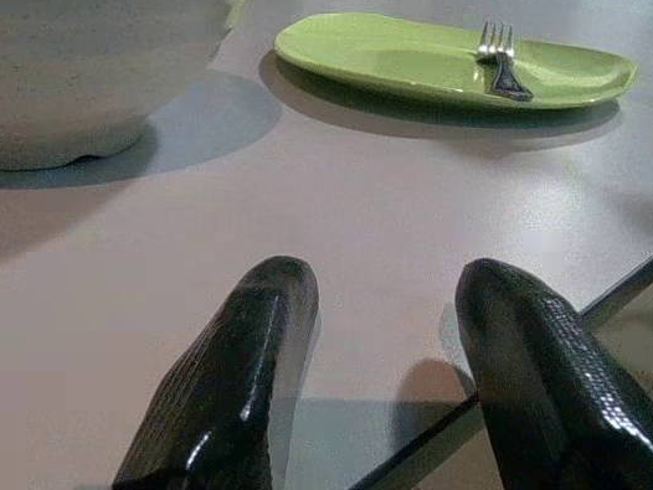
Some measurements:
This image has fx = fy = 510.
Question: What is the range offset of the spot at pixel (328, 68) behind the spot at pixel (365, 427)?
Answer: Approximately 16.6 centimetres.

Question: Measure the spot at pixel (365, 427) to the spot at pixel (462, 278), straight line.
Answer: Approximately 3.6 centimetres.

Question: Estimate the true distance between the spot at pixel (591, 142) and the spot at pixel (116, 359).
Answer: Approximately 22.7 centimetres.

